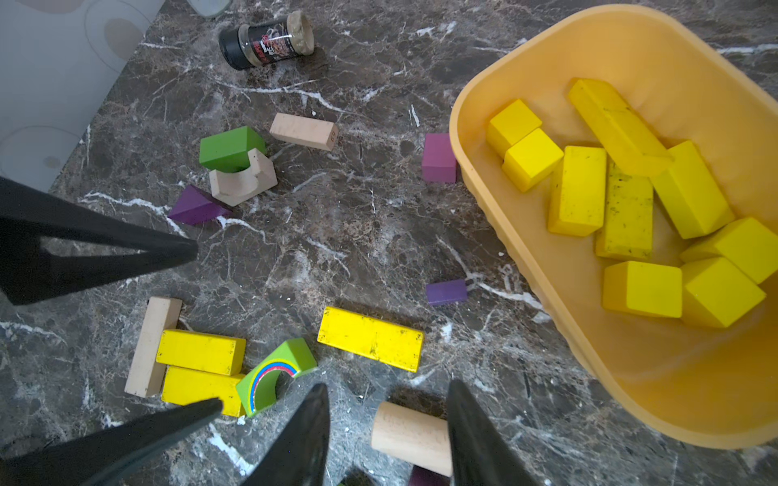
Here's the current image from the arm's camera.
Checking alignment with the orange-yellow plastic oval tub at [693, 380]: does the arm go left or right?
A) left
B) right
B) right
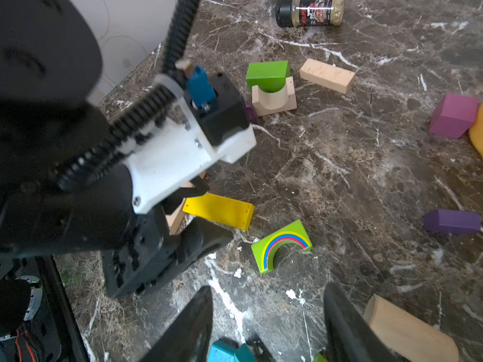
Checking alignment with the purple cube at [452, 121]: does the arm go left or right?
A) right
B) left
A) right
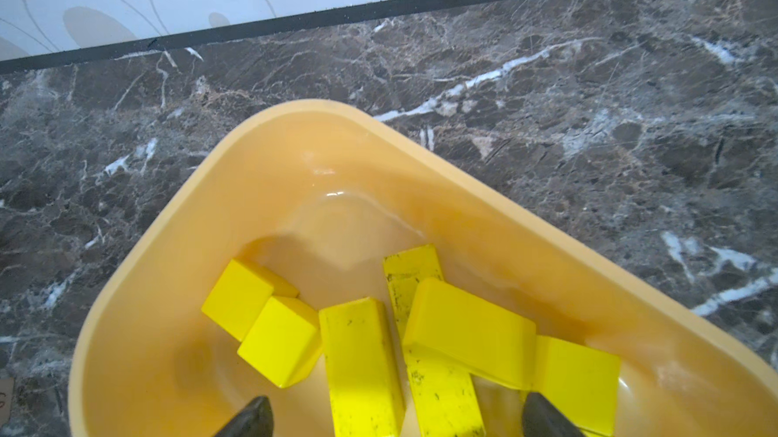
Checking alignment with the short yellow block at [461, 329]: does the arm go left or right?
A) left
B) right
B) right
